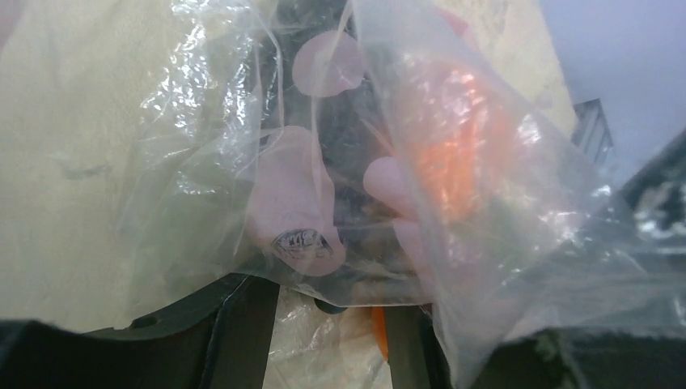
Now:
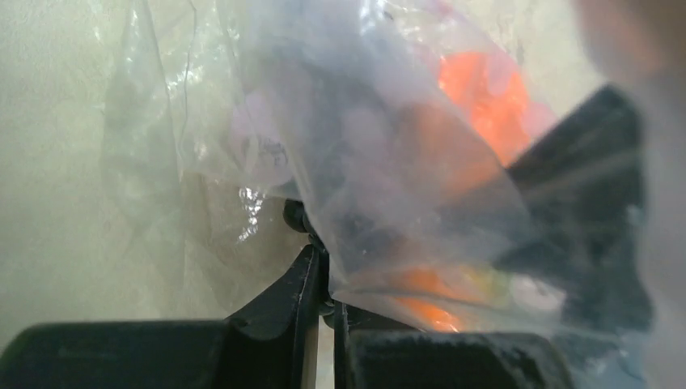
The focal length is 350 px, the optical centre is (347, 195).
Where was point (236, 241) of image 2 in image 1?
hidden
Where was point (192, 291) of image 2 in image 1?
hidden
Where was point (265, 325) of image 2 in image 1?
on the gripper
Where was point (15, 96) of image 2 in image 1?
out of view
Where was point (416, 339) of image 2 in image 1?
on the gripper
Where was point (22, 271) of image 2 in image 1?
out of view
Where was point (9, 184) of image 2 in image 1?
out of view
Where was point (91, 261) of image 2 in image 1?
hidden
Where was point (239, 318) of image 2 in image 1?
on the gripper
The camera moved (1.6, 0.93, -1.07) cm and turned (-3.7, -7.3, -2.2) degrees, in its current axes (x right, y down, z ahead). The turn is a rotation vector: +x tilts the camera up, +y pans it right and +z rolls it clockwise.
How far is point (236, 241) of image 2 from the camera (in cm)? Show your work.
In image 1: hidden, so can't triangulate
Depth ≈ 16.2 cm
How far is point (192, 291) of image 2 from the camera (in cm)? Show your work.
In image 1: hidden, so can't triangulate
Depth ≈ 15.2 cm
